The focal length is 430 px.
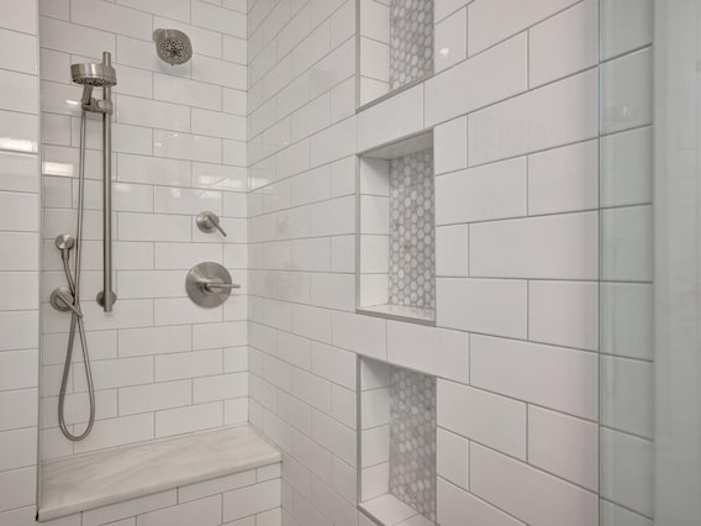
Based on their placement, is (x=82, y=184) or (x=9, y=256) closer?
(x=9, y=256)

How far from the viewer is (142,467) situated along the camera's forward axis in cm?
155

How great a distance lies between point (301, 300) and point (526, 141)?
949 mm

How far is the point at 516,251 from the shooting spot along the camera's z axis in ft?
2.58

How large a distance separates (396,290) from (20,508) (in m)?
1.29

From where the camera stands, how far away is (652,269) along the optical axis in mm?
482

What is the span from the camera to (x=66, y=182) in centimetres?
161

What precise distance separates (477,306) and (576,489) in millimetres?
344

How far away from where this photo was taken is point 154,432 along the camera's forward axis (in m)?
1.78

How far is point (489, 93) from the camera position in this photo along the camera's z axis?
841 mm

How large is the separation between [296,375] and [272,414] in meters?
0.32

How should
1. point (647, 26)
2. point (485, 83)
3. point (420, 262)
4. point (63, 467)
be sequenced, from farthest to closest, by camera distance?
point (63, 467)
point (420, 262)
point (485, 83)
point (647, 26)

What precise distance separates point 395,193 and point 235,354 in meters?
1.14

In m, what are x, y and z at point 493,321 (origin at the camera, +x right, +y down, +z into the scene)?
(0.28, 0.11, 0.83)

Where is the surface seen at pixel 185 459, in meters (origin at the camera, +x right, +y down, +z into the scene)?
(-0.63, 0.75, 1.61)

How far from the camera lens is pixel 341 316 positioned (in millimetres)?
1295

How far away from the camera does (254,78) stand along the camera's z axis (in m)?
1.89

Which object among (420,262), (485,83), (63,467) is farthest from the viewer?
(63,467)

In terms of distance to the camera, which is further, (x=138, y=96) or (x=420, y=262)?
(x=138, y=96)

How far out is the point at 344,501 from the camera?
1.28m

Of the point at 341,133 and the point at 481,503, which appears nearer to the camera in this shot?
the point at 481,503

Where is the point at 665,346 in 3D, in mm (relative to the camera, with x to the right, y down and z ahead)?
(343, 91, 468)

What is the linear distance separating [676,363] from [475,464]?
0.52m
